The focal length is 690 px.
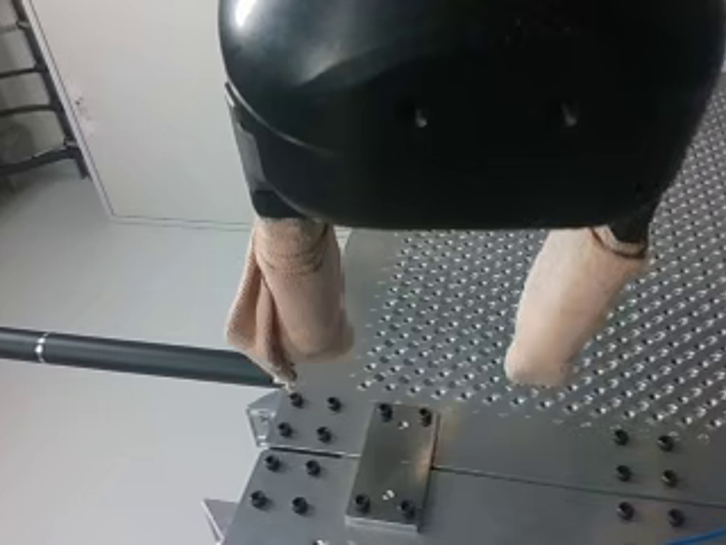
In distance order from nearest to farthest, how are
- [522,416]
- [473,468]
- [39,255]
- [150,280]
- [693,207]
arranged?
[473,468], [522,416], [693,207], [150,280], [39,255]

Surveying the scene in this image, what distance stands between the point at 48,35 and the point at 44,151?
1.996 ft

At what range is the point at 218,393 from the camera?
1.552m

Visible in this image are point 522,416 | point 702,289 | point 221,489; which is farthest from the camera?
point 221,489

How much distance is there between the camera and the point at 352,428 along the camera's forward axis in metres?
0.514

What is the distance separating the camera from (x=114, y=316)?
1732 mm

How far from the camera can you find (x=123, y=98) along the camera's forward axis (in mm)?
1778

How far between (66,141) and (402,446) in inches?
78.94

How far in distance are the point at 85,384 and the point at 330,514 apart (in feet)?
4.290

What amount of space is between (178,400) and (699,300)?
47.81 inches

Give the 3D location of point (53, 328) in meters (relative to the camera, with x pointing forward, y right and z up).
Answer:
(1.719, -0.752, -0.136)

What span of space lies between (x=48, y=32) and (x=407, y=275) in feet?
4.686

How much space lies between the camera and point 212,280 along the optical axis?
1.814 meters

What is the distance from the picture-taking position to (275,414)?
53.1cm

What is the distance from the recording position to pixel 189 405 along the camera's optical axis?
1536 millimetres

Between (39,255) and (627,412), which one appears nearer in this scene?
(627,412)

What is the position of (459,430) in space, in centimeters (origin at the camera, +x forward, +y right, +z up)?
(50.4, 7.1, -11.7)

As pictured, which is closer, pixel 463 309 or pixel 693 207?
pixel 463 309

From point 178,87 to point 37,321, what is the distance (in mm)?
671

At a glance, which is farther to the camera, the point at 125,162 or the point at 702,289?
the point at 125,162

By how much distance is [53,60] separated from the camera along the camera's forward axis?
5.751 ft

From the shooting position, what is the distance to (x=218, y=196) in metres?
1.915

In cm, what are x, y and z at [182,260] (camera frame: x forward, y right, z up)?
(189.6, -48.7, 3.3)
